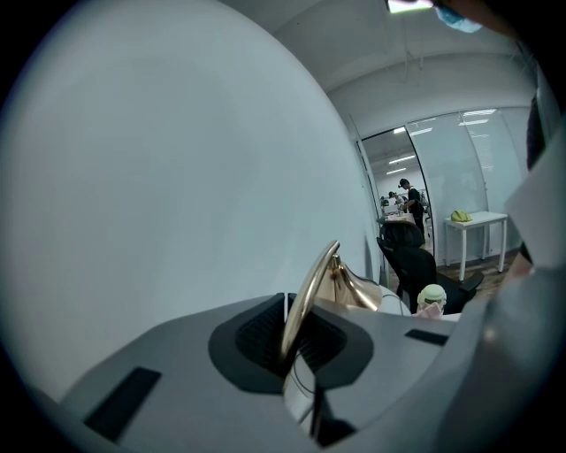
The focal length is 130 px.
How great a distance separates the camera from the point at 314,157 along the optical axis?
355 millimetres

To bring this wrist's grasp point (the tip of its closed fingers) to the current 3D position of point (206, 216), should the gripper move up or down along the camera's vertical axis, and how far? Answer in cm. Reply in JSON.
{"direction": "up", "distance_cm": 6.3}

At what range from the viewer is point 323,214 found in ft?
1.081

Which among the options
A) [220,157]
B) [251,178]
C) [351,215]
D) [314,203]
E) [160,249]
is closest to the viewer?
[160,249]

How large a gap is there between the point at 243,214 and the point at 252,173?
0.060m

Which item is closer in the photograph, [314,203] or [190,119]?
[190,119]

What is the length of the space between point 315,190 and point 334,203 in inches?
5.25

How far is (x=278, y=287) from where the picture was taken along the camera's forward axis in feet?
0.563

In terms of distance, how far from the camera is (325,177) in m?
0.391

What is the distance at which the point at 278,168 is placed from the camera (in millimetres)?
216

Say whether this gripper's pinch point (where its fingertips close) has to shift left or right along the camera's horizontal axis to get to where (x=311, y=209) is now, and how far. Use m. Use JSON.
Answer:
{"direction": "right", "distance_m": 0.053}

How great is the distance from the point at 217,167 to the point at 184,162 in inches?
1.44

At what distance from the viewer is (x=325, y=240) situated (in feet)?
1.039

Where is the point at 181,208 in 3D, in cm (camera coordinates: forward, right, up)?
(10.0, -8.9, 1.6)

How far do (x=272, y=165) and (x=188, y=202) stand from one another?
5.71 inches

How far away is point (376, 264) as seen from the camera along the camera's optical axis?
3.959 feet

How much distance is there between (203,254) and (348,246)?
1.561 ft

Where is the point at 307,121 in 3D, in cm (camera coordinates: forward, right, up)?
(37.9, 8.0, 35.5)

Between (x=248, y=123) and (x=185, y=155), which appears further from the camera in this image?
(x=248, y=123)

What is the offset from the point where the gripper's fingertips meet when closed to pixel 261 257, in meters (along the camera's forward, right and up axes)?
(0.050, -0.036, 0.016)

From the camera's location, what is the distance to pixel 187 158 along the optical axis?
0.348 feet

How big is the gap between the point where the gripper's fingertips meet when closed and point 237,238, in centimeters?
7.7

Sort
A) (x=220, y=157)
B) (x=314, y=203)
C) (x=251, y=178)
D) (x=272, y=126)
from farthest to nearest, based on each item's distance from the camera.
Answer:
(x=314, y=203) > (x=272, y=126) > (x=251, y=178) > (x=220, y=157)

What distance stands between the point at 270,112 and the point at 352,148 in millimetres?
1597

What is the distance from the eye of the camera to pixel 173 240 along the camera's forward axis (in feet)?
0.300

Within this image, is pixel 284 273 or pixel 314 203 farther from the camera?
pixel 314 203

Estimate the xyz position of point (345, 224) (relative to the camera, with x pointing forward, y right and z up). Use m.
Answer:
(0.481, 0.234, 0.008)
